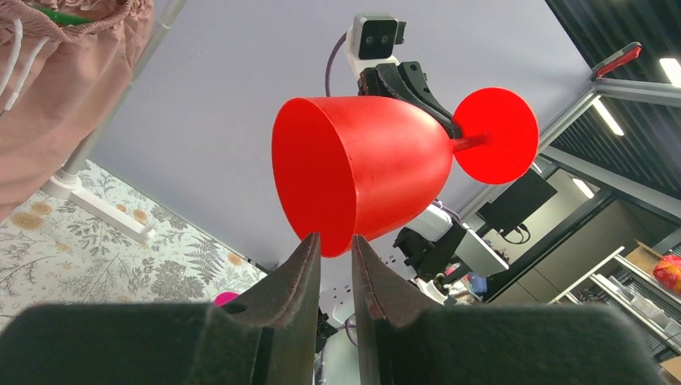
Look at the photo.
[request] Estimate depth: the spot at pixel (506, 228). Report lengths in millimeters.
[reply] Depth: 1092 mm.
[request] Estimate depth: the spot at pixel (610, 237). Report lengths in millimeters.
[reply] Depth: 3889 mm.
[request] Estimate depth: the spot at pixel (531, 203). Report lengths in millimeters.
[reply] Depth: 1053 mm.
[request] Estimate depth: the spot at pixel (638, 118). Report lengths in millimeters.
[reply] Depth: 3215 mm.
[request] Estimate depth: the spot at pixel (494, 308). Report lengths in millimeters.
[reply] Depth: 34 mm.
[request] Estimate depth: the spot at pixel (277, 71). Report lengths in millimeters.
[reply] Depth: 797 mm.
